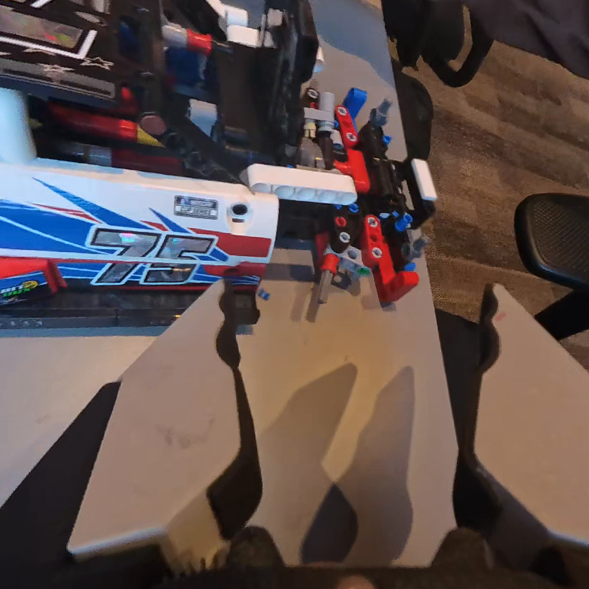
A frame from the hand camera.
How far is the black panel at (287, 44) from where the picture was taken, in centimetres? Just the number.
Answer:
13.4
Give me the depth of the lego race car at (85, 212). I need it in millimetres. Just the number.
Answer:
126
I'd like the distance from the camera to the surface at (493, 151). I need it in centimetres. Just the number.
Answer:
155.1
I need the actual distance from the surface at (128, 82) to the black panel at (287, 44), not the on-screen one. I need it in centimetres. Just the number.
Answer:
5.1
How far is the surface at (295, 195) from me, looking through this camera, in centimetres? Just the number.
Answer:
14.5
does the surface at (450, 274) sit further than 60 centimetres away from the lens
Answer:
yes
